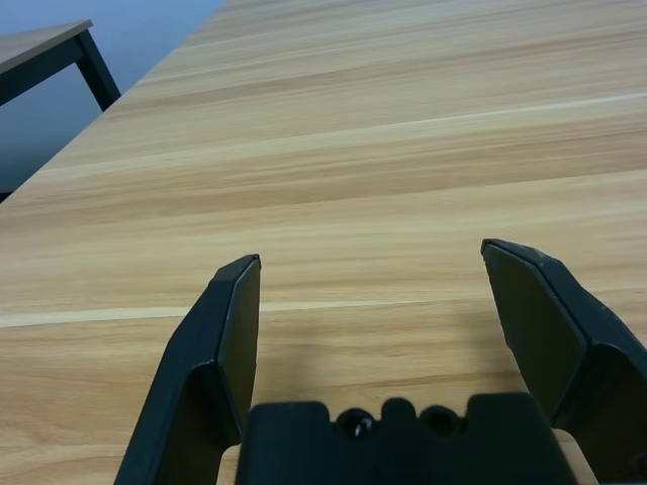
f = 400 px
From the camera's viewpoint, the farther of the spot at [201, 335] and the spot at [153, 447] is the spot at [201, 335].
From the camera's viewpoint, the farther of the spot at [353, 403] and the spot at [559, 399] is the spot at [353, 403].
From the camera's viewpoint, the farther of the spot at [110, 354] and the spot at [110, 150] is the spot at [110, 150].
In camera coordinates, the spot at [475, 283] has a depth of 15.0 cm.
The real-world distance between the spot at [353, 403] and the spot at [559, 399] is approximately 5.9 cm.
